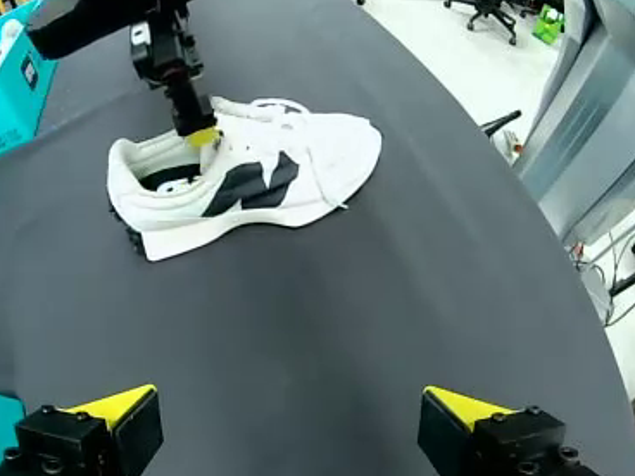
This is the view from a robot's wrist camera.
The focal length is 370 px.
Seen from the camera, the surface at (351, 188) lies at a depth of 38.0 centimetres.
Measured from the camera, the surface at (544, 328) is 34.3 centimetres away.
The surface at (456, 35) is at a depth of 223.6 centimetres.
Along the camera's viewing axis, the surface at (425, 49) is 203.4 centimetres out.
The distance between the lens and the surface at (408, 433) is 28.2 centimetres.
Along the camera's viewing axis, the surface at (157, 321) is 31.3 centimetres out.
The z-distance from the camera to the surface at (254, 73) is 51.8 centimetres.
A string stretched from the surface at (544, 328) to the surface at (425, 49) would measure 217.9 centimetres.
